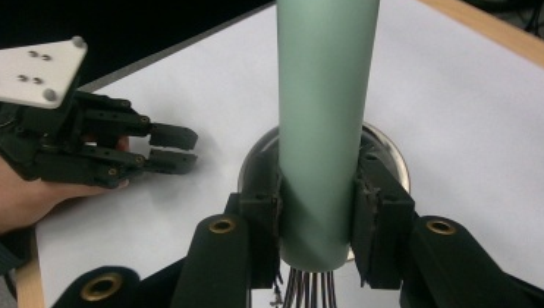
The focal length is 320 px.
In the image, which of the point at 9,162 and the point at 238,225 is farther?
the point at 9,162

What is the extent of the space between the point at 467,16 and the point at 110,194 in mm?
455

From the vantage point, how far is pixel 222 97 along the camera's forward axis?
36.1 centimetres

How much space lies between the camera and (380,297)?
0.718 feet

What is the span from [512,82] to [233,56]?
30.1 centimetres

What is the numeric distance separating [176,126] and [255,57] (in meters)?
0.15

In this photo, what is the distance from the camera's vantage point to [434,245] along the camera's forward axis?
63 mm

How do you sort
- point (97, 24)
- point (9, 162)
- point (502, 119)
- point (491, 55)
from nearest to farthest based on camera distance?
point (9, 162)
point (502, 119)
point (491, 55)
point (97, 24)

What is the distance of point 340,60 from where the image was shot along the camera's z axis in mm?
75

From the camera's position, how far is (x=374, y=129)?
0.30 metres

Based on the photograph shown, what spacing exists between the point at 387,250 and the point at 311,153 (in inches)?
1.19

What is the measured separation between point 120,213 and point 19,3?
105.3 centimetres

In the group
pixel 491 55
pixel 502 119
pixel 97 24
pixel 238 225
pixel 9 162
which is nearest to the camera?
pixel 238 225

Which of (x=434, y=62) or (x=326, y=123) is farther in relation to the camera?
(x=434, y=62)

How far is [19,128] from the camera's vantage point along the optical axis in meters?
0.22

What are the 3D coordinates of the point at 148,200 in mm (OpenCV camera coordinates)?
(-115, 43, 299)

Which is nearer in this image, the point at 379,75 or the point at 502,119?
the point at 502,119

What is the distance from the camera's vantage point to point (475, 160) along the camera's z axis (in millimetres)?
264

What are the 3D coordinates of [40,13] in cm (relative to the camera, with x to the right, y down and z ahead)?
(-72.6, -43.9, 102.6)

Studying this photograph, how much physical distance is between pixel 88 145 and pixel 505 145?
13.39 inches

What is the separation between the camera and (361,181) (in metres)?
0.09

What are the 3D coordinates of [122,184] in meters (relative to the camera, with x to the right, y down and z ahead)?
(-0.125, 0.025, 0.268)

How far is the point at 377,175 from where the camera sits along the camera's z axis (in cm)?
8.5
